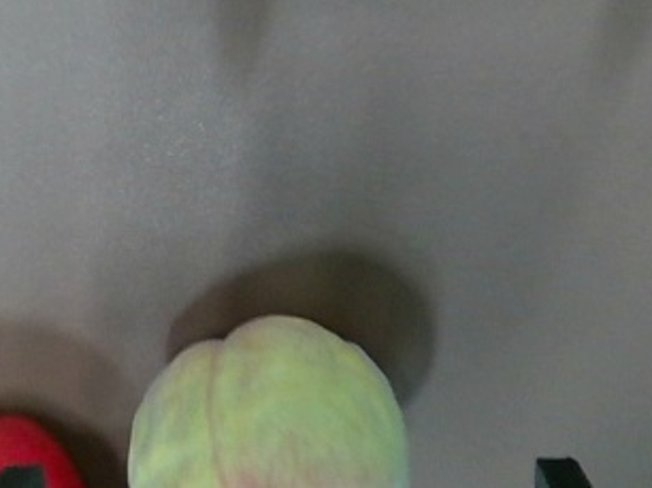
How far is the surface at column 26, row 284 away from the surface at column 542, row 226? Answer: About 0.15 metres
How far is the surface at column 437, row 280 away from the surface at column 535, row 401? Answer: About 0.05 metres
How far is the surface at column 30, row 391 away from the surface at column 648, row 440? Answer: About 0.19 metres
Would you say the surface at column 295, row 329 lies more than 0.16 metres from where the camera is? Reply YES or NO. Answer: YES
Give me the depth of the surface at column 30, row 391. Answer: About 0.26 metres
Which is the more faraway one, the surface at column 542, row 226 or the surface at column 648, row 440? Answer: The surface at column 648, row 440
